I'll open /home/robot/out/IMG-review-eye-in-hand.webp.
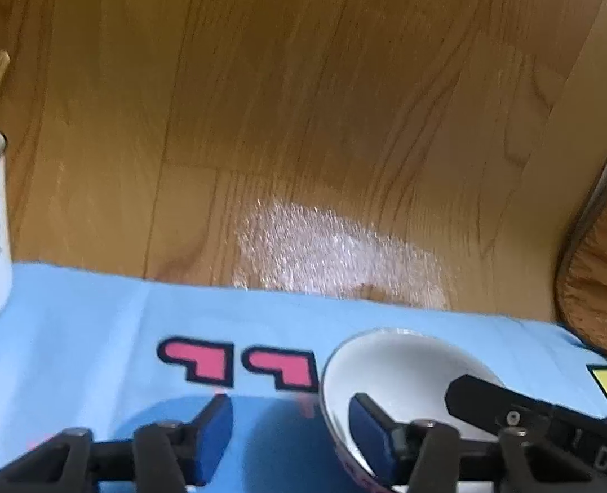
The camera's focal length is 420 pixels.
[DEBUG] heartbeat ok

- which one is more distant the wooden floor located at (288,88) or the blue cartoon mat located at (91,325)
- The wooden floor, it's more distant.
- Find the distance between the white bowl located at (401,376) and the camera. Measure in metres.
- Around 0.171 m.
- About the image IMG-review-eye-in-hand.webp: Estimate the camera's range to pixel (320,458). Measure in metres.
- It's 0.157 m away.
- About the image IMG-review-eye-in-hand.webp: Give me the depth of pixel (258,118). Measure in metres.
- Approximately 0.261 m.
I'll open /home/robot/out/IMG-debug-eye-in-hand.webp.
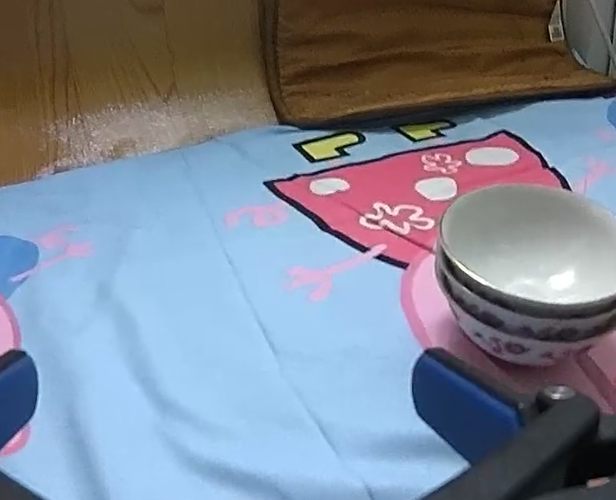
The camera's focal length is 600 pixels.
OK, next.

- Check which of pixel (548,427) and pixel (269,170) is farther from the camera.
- Pixel (269,170) is deeper.
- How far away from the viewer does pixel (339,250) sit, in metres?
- Roughly 0.339 m from the viewpoint.
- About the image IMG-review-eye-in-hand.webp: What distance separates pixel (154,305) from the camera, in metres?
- 0.216 m from the camera.
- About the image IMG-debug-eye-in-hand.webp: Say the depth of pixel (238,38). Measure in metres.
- Roughly 0.526 m.
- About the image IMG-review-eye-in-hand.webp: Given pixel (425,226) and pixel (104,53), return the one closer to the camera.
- Pixel (104,53), I think.
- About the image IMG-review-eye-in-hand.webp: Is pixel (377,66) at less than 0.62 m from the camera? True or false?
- True
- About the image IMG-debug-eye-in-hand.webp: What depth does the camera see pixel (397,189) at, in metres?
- It's roughly 0.399 m from the lens.
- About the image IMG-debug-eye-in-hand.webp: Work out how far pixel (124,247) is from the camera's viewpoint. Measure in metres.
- Pixel (124,247) sits about 0.348 m away.
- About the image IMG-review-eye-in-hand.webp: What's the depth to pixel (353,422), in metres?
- Close to 0.123 m.
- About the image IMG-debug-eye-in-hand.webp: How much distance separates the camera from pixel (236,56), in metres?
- It's about 0.533 m away.
